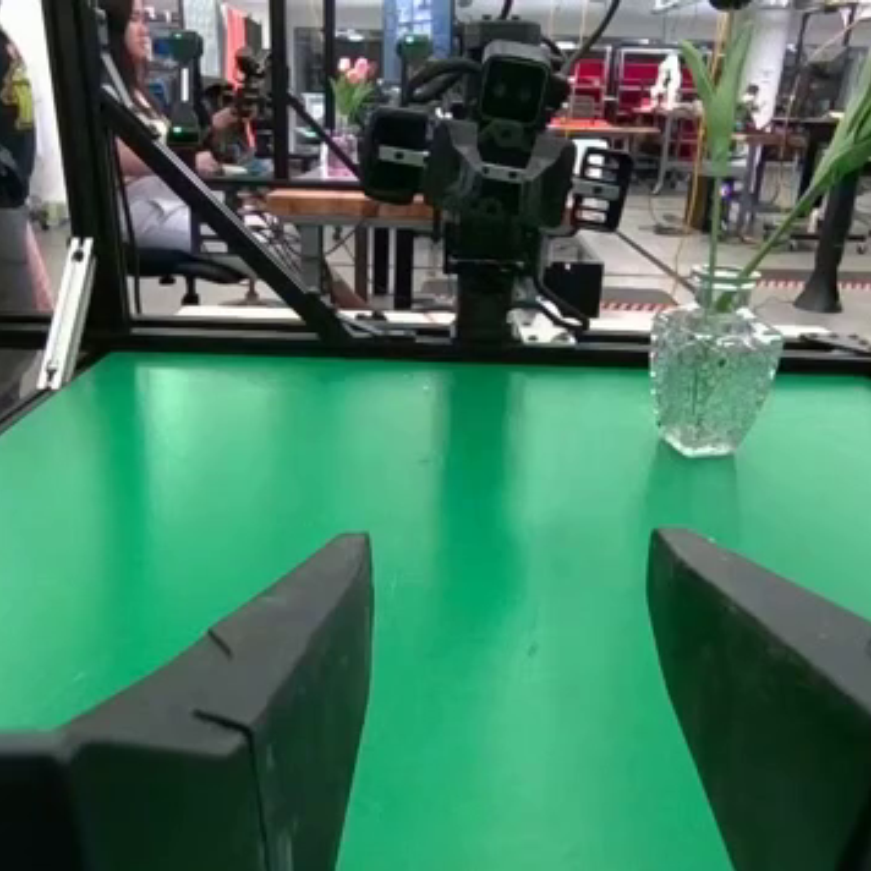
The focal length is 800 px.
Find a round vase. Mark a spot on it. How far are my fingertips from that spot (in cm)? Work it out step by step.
Where the fingertips would meet: at (496, 577), depth ≈ 10.9 cm
Round vase: at (713, 380), depth ≈ 55.6 cm
Forward = object depth - fingertip depth = 55.6 - 10.9 = 44.7 cm
Right of the fingertips ≈ 19.5 cm
Down from the fingertips ≈ -6.2 cm
Total distance = √(forward² + right² + down²) = √(44.7² + 19.5² + (-6.2)²) = 49.2 cm
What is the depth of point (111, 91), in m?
0.697
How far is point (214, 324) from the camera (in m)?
0.835
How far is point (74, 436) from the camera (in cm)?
60.1
